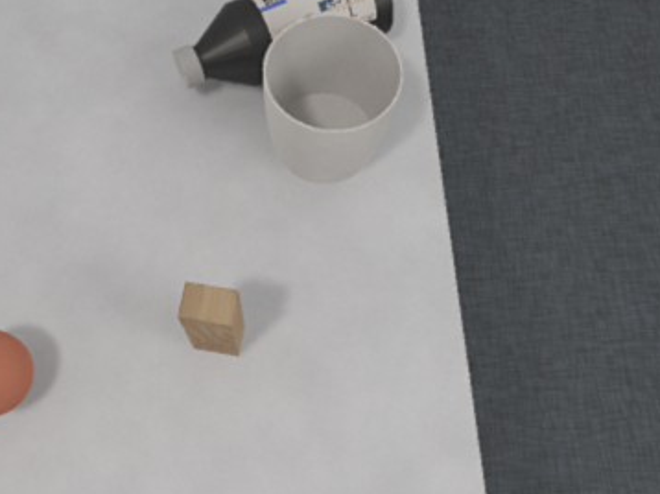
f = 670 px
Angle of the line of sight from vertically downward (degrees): 22
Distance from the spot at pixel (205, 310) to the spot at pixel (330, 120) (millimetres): 212
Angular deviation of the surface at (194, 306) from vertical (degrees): 89
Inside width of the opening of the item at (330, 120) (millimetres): 88
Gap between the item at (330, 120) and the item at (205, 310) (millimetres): 116
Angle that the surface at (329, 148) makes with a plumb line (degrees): 2
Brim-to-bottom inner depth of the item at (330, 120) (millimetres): 82
